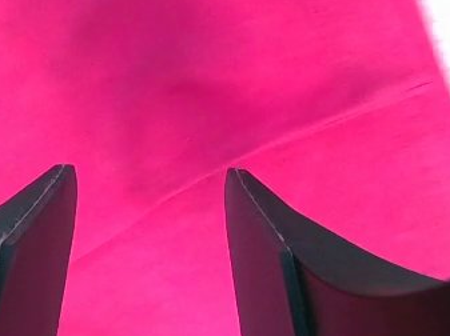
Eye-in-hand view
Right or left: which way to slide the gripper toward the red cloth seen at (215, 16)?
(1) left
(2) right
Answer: 2
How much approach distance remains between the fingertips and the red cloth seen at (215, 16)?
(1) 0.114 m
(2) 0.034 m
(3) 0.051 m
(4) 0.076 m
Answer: 3
